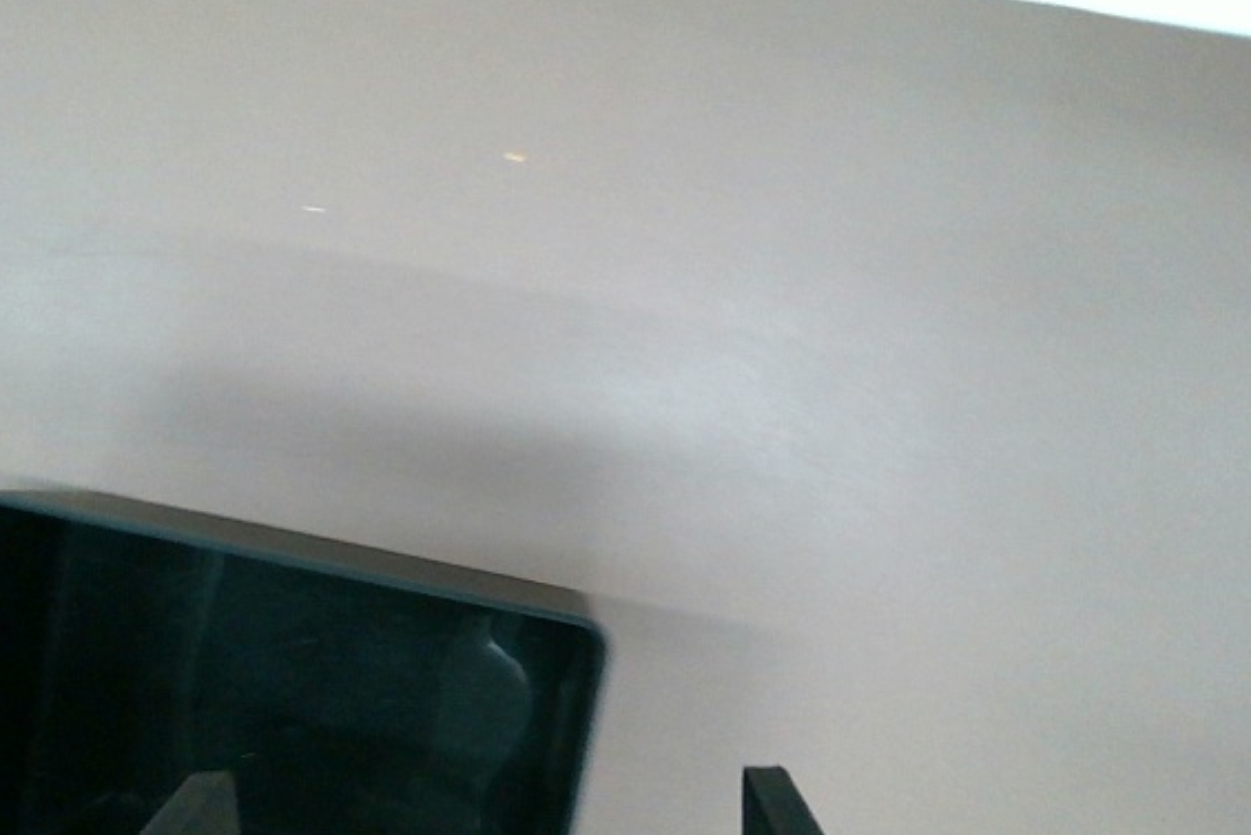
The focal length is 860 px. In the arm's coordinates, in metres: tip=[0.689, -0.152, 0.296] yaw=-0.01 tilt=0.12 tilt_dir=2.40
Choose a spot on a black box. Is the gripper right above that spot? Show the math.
Black box: at (107, 645)
Spot straight below the gripper: (575, 561)
Gap right in the picture ≈ -0.274 m
Gap up in the picture ≈ -0.050 m
Picture right, in the arm's axes = (cos(yaw), sin(yaw)) = (cos(-0.01), sin(-0.01)) = (1.000, -0.010)
Picture up, in the arm's axes = (-sin(yaw), cos(yaw)) = (0.010, 1.000)
Move = gap right × picture right + gap up × picture up = -0.274 × (1.000, -0.010) + (-0.050) × (0.010, 1.000) = (-0.275, -0.047) m
New position = tip + move = (0.689, -0.152) + (-0.275, -0.047) = (0.414, -0.199) m
Length of the move = √((-0.275)² + (-0.047)²) = 0.279 m
Lined up (within 0.02 m)? 0.279 ≥ 0.02, so no
